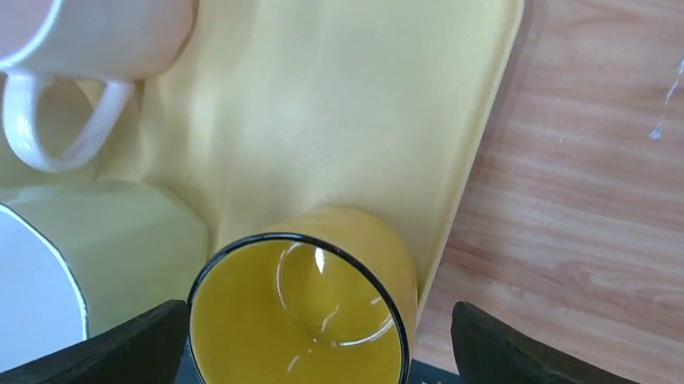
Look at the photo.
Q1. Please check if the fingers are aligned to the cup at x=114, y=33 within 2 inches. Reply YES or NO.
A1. NO

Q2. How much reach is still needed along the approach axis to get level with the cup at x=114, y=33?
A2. 4.0 inches

